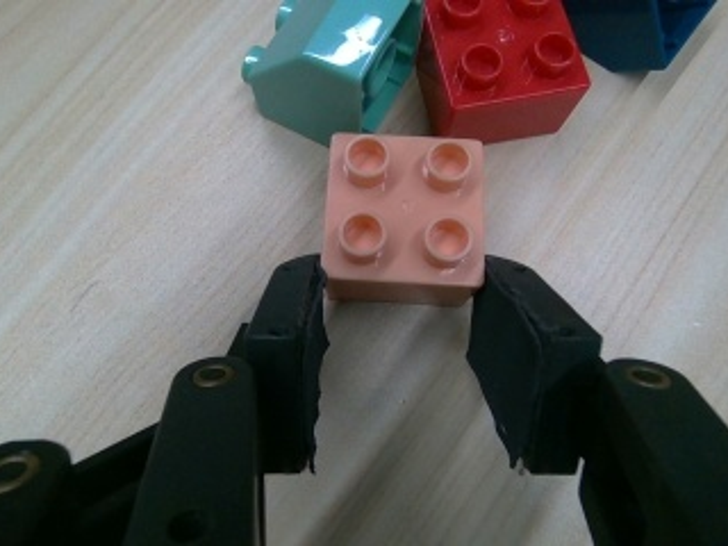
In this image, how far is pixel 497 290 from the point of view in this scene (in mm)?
81

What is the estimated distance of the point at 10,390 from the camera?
108 mm

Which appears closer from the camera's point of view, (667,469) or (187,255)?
(667,469)

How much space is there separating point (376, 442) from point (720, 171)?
4.25 inches

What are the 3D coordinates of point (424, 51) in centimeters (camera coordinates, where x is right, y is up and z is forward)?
(1.4, 5.3, 11.8)

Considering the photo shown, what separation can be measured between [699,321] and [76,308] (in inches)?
5.69

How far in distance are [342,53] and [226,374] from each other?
64 mm

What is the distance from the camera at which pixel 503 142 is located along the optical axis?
0.125 metres

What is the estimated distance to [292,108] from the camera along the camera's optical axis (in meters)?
0.114

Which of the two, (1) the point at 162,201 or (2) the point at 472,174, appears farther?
(1) the point at 162,201

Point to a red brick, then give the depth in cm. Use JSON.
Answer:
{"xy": [501, 62], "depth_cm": 10.4}

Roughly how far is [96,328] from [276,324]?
6.2 centimetres

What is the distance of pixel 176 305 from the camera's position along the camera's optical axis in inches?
4.46

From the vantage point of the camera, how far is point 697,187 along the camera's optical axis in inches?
4.84

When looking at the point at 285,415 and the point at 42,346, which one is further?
the point at 42,346

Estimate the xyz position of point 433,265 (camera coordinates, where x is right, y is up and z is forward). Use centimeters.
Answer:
(1.2, 0.1, 8.3)

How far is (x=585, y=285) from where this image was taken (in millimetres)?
116

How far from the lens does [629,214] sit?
0.121 meters

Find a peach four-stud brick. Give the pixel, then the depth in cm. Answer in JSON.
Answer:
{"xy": [403, 219], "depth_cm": 8.5}
